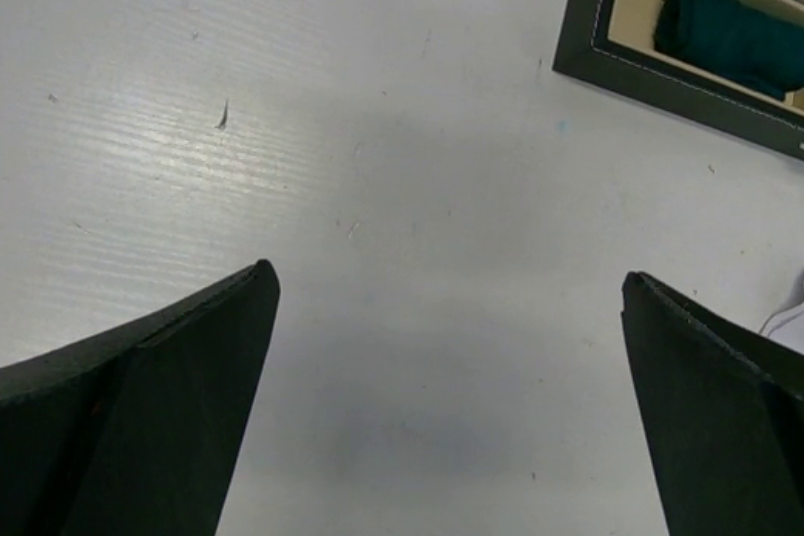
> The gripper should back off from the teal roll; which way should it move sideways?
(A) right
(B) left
(B)
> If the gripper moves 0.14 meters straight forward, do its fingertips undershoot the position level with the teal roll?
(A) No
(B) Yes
(B)
